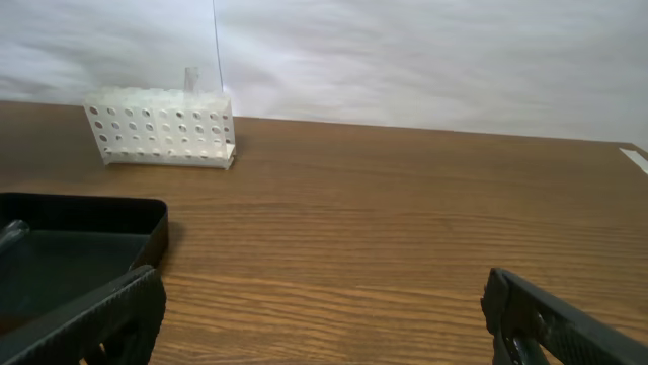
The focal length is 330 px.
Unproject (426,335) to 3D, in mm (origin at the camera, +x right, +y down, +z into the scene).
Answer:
(87, 124, 275)

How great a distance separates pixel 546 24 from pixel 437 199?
1.142ft

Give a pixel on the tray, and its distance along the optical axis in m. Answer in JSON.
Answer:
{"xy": [71, 254], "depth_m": 0.326}

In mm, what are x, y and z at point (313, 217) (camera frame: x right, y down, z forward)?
(-11, 38, 395)

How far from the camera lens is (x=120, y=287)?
84 mm

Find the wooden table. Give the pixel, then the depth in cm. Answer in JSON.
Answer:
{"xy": [405, 204], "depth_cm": 42.8}

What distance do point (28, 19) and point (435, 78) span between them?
697mm

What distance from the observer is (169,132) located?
449 mm

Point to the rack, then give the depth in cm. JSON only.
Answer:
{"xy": [163, 126], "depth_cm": 44.4}

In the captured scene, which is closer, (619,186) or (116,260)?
(116,260)

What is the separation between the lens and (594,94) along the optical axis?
1.898 ft

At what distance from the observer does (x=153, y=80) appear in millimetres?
604

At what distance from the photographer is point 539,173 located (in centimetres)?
51.1

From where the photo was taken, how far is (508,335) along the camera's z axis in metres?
0.086

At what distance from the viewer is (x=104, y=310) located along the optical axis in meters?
0.076

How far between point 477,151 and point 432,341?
0.387 meters

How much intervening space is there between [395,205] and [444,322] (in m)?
0.168

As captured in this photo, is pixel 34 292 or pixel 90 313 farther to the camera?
pixel 34 292

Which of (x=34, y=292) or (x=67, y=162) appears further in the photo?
(x=67, y=162)

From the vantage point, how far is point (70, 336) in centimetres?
6.6
